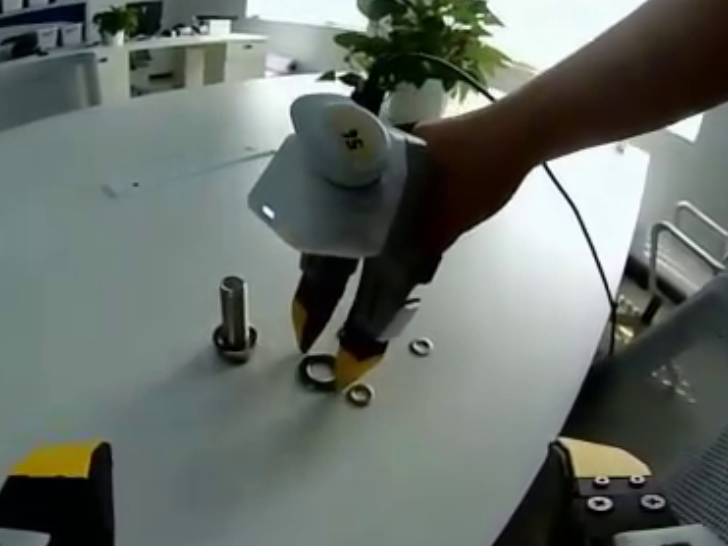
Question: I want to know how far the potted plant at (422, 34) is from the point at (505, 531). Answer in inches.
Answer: I get 36.0 inches.

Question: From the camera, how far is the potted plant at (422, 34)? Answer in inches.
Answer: Estimated at 32.1 inches.

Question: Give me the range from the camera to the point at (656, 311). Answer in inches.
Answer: The camera is 57.2 inches from the point at (656, 311).

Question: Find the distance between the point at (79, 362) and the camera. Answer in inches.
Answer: It's 10.4 inches away.

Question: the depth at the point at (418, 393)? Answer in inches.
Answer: Roughly 12.1 inches from the viewpoint.

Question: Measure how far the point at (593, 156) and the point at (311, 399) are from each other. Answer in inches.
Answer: I get 48.5 inches.

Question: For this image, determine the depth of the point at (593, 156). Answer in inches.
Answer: I'd estimate 44.7 inches.

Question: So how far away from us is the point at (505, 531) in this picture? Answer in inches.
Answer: Depth: 8.6 inches.

